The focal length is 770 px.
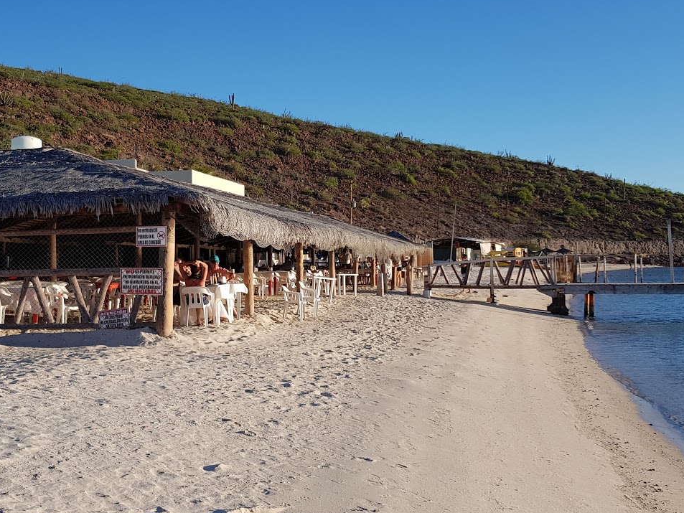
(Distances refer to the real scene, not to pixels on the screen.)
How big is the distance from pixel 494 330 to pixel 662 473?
31.8ft

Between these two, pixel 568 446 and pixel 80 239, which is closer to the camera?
pixel 568 446

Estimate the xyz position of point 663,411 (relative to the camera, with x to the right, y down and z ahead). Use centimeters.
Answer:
(380, 184, 966)

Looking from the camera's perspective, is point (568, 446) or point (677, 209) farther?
point (677, 209)

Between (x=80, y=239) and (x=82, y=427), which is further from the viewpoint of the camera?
(x=80, y=239)

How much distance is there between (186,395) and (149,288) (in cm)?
343

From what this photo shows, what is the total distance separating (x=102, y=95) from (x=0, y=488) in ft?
174

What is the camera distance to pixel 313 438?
5830mm

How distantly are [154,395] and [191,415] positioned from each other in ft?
2.53

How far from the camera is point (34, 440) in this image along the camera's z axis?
5.10m

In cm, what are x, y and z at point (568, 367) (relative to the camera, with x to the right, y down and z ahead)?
(350, 173, 1251)

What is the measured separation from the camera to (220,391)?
7.11 meters

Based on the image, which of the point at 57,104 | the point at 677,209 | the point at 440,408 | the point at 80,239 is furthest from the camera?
the point at 677,209

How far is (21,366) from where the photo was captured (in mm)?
7869

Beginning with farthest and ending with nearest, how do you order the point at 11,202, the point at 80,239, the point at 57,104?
1. the point at 57,104
2. the point at 80,239
3. the point at 11,202

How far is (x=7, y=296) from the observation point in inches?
424

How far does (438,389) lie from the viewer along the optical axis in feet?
27.8

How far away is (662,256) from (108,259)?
158 ft

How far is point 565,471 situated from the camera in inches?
240

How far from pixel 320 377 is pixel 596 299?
28.4 metres

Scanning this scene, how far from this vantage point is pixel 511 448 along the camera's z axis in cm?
653

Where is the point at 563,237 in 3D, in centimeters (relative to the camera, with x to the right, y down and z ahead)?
(1424, -129, 5171)

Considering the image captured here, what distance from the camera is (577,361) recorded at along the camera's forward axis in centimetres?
1352
